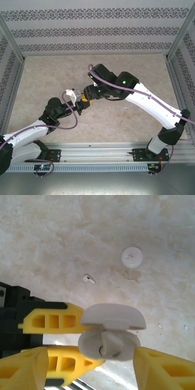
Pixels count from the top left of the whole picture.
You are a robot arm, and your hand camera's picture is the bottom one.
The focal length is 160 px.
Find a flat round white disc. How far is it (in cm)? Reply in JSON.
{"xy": [132, 257], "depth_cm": 36.1}
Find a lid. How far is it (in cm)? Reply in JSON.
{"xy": [114, 317], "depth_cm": 10.3}
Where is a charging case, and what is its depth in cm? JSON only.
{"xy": [126, 348], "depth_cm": 11.2}
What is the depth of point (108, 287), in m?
0.388
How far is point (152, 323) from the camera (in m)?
0.353
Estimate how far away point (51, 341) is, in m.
0.409
